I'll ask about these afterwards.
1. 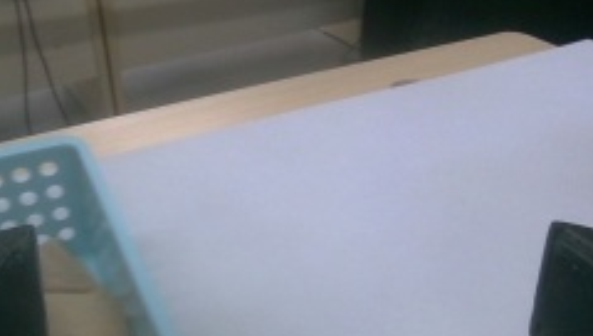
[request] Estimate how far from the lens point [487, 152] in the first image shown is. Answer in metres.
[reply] 0.47 m.
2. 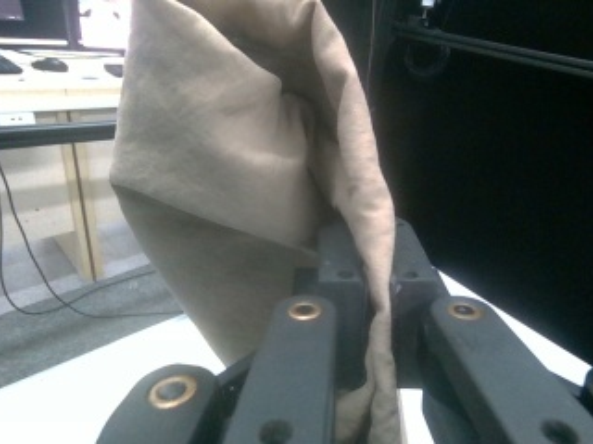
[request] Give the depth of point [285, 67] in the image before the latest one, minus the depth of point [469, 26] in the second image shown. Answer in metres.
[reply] 0.83 m.
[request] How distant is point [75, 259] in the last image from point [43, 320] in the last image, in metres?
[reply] 0.26 m.
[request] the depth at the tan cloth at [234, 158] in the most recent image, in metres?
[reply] 0.10 m.
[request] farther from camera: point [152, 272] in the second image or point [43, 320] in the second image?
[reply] Point [152, 272] in the second image.
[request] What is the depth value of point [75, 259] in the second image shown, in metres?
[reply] 1.54 m.
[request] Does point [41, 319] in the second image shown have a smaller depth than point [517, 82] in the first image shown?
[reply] Nope.
